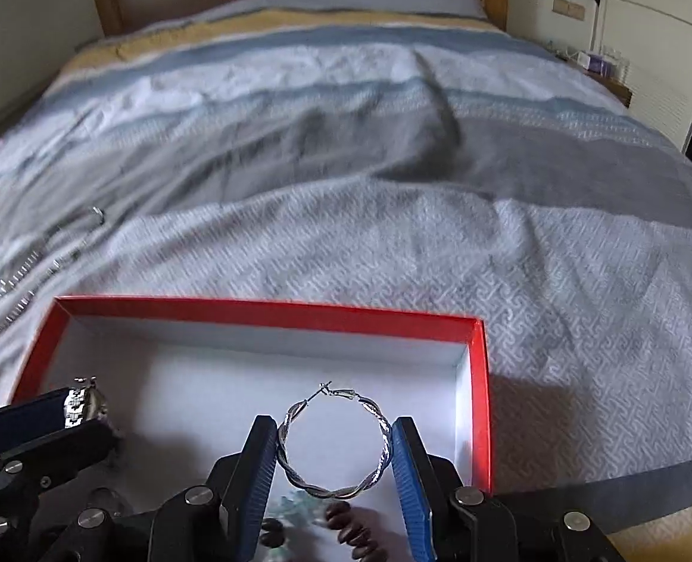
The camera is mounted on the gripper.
closer to camera (the spot at pixel <426, 309> vs the spot at pixel <300, 531>): the spot at pixel <300, 531>
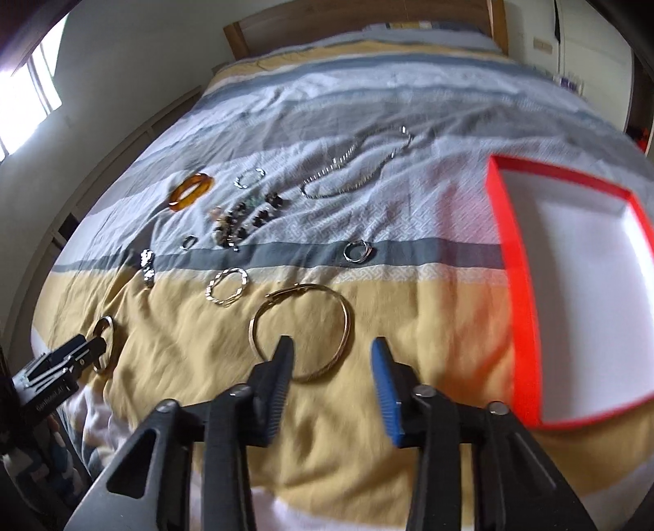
closer to camera (the spot at pixel <315, 436> vs the spot at pixel <517, 159>): the spot at pixel <315, 436>
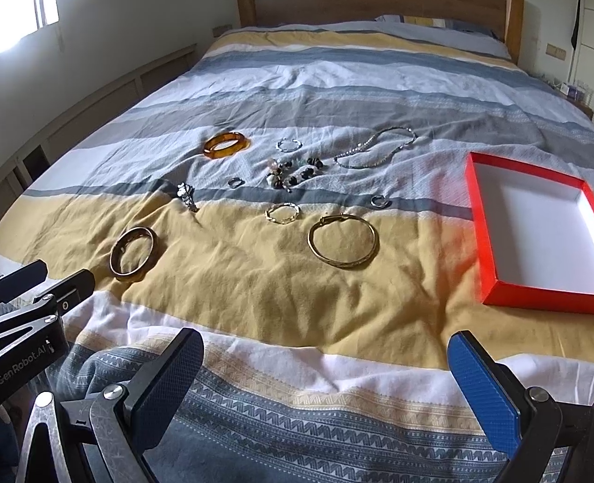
closer to camera (the spot at pixel <510, 40> vs the spot at pixel <260, 388>): the spot at pixel <260, 388>
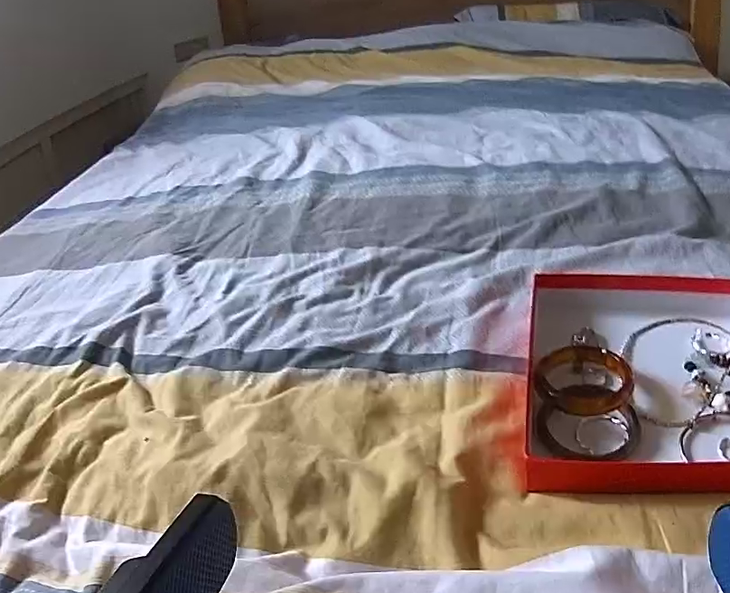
closer to camera (the spot at pixel <61, 245> vs the spot at pixel <300, 283>): the spot at pixel <300, 283>
